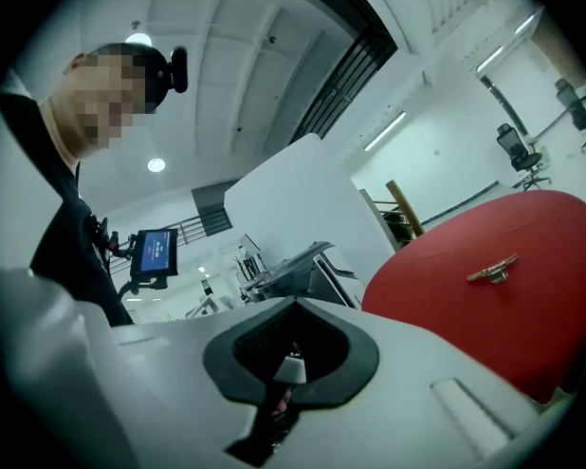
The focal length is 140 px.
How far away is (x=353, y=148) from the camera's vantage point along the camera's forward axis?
9.399ft

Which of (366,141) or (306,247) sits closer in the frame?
(306,247)

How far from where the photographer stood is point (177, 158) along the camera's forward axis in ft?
12.40

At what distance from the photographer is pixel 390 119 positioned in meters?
2.23

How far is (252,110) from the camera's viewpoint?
12.029 ft

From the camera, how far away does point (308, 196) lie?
4.861 feet

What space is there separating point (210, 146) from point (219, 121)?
99.8 cm

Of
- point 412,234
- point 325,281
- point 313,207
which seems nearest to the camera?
point 325,281

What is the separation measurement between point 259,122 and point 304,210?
15.577 feet

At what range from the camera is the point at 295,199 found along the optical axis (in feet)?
5.36

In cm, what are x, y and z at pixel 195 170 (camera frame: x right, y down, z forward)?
(-355.8, -230.1, 439.6)

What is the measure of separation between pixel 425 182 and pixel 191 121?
631.6 cm

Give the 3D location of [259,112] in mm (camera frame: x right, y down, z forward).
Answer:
(-1162, -4060, 3842)

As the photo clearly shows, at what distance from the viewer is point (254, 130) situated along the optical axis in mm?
4468

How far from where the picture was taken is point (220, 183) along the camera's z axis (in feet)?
16.04

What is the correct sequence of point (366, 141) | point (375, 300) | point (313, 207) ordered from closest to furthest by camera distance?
point (375, 300), point (313, 207), point (366, 141)

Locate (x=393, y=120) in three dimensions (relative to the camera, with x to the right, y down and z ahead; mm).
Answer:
(1996, -2293, 2016)

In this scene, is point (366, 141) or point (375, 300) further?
point (366, 141)

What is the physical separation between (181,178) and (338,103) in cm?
521.2

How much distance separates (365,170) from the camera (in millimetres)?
3280

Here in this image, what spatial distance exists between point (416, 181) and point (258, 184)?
3376mm

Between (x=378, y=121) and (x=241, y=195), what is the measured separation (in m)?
3.31

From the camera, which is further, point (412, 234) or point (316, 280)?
point (412, 234)
